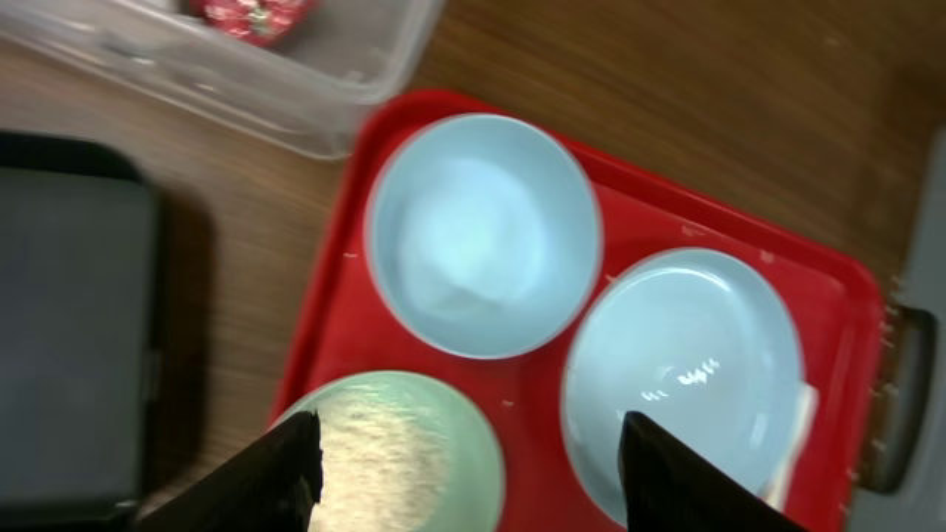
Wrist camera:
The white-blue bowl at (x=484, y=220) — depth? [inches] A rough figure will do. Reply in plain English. The white-blue bowl at (x=484, y=220) sits about 11 in away.
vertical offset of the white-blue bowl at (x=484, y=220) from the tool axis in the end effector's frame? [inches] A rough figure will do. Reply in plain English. The up/down move of the end effector in its own frame that lines it up with the white-blue bowl at (x=484, y=220) is 1 in down.
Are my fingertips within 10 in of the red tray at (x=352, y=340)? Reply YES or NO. YES
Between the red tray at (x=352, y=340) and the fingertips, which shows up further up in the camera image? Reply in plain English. In the camera image, the red tray at (x=352, y=340) appears further up.
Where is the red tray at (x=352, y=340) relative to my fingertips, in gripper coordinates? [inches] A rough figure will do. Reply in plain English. Measured from the fingertips in the gripper's own frame, the red tray at (x=352, y=340) lies 3 in left, 3 in down and 6 in forward.
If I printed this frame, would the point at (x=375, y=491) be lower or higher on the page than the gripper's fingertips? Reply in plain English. The point at (x=375, y=491) is lower in the frame.
